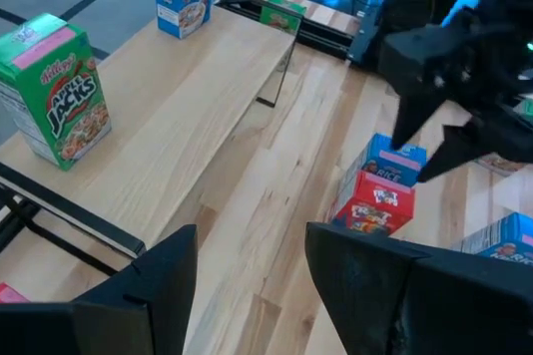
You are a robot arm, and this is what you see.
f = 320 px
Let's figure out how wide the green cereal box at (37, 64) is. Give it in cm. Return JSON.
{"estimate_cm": 8.4}
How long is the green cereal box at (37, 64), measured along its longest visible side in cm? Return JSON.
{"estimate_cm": 12.3}
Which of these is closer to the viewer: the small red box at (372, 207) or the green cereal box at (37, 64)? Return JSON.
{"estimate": "green cereal box"}
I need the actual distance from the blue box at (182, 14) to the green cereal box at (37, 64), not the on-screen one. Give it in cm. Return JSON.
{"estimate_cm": 25.5}
